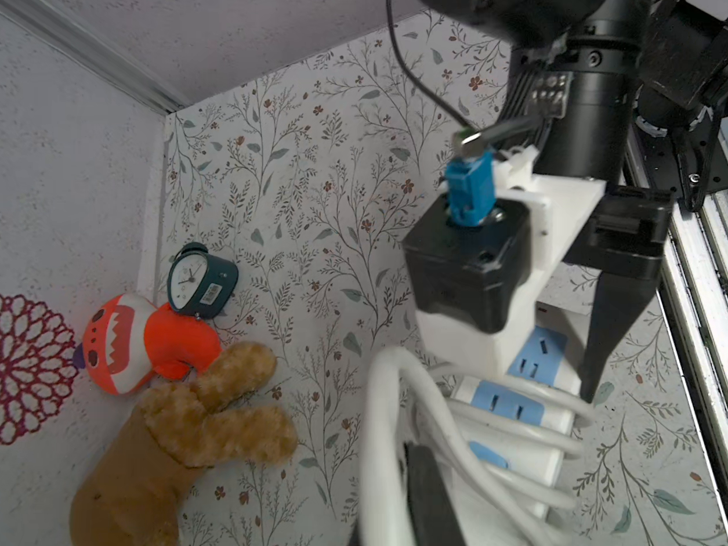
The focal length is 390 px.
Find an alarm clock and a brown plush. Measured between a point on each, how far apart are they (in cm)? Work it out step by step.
Alarm clock: pixel (204, 274), depth ≈ 54.7 cm
Brown plush: pixel (177, 436), depth ≈ 44.8 cm
Gap in the image plane ≈ 16.8 cm
Depth gap = 54.7 - 44.8 = 9.9 cm
Distance = √(gap in the image plane² + depth gap²) = √(16.8² + 9.9²) = 19.5 cm
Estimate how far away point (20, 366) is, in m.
0.481
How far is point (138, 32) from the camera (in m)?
0.648
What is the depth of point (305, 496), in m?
0.482
